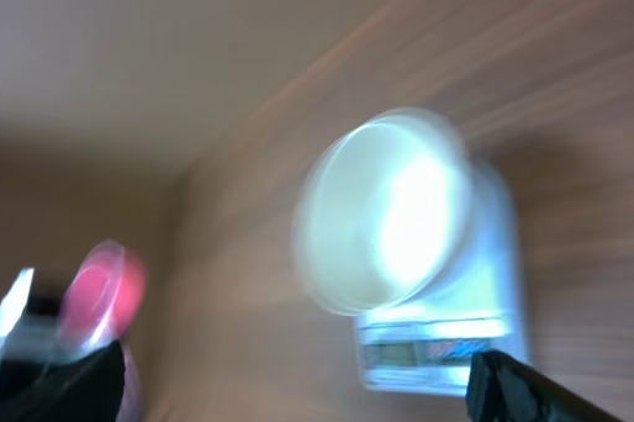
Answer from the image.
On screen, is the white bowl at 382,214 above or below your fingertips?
In the image, the white bowl at 382,214 is above the fingertips.
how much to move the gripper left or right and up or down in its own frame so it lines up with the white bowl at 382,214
In the gripper's frame, pointing the fingers straight at the white bowl at 382,214 calls for a shift of 8.0 cm to the right and 9.2 cm down.
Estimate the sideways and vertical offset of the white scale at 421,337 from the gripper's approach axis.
The gripper should go 10.7 cm to the right and 17.8 cm down.
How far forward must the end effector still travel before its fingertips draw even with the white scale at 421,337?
Looks like 21.8 cm.
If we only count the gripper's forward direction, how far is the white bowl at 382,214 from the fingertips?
30.5 cm in the pointing direction.
